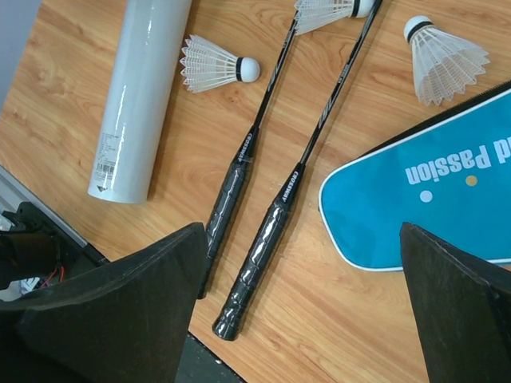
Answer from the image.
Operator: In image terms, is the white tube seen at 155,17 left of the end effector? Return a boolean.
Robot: true
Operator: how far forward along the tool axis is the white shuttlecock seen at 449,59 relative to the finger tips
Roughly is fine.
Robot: 173 millimetres
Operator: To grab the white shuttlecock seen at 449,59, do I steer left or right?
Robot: right
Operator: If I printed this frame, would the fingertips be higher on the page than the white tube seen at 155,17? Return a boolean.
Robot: false
